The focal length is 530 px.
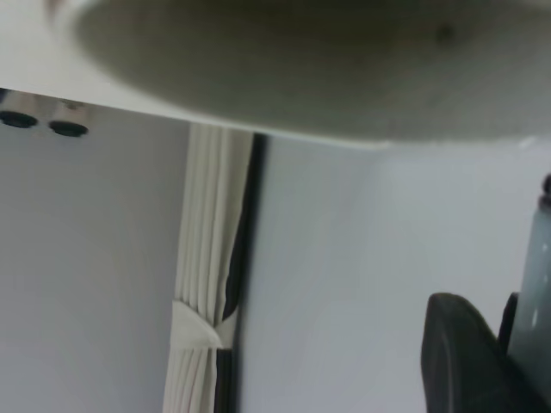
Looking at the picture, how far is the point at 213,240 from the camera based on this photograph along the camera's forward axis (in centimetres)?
124.9

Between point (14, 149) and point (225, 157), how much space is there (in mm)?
502

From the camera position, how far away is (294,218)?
0.904m

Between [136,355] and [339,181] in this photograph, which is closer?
[339,181]

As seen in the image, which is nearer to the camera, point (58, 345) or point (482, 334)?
point (482, 334)

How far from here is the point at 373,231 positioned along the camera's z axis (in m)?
0.619

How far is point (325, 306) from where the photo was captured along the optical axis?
28.95 inches

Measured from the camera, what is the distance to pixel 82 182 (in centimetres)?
129.7

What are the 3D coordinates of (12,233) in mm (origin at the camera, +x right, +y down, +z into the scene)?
(-634, 49, 1256)

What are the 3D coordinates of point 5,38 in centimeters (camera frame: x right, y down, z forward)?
(-18.8, -12.0, 36.3)

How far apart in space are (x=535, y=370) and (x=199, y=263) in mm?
1183

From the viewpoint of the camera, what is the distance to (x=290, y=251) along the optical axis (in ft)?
2.976

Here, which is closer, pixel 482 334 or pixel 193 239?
pixel 482 334

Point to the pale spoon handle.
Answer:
[534,284]

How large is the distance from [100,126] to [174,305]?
478 mm

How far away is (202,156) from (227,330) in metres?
0.414

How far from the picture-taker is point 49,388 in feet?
4.192

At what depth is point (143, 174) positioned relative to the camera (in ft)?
4.387
